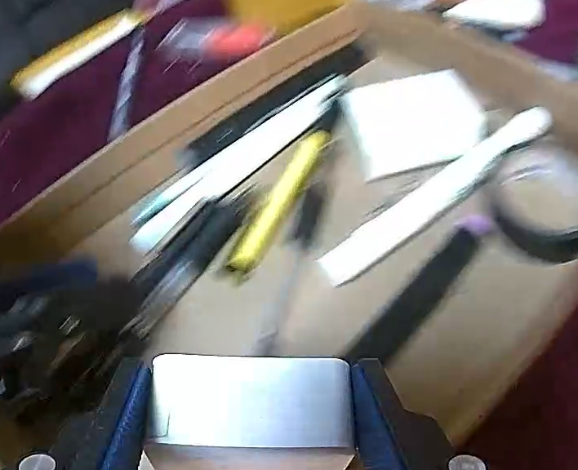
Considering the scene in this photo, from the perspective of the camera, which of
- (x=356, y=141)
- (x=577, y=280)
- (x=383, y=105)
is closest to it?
(x=577, y=280)

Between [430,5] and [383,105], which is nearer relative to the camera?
[383,105]

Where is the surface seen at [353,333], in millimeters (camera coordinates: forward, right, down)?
(196, 26, 39)

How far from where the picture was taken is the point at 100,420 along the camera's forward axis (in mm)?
88

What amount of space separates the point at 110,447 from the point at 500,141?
8.56 inches

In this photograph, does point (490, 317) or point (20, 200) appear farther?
point (20, 200)

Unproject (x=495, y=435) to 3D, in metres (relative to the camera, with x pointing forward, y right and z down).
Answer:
(0.167, 0.079, 0.074)

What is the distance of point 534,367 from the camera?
7.06 inches

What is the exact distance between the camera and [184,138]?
0.892 feet

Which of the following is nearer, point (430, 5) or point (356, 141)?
point (356, 141)

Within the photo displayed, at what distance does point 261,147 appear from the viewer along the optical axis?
0.270m

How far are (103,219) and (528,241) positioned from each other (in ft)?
0.699

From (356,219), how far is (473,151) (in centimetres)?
6.7

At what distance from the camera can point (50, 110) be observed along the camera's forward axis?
0.346m

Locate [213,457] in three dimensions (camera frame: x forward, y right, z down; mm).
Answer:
(108, -17, 52)

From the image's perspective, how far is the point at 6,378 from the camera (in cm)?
12.9

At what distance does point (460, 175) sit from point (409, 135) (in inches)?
1.19

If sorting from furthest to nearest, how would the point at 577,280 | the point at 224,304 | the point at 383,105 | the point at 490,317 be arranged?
the point at 383,105, the point at 224,304, the point at 490,317, the point at 577,280

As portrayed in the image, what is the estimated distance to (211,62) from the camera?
0.347 m

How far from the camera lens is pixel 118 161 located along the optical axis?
0.254 m

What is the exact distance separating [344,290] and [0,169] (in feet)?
0.854

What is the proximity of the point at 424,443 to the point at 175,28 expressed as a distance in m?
0.363

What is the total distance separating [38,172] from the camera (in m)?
0.303
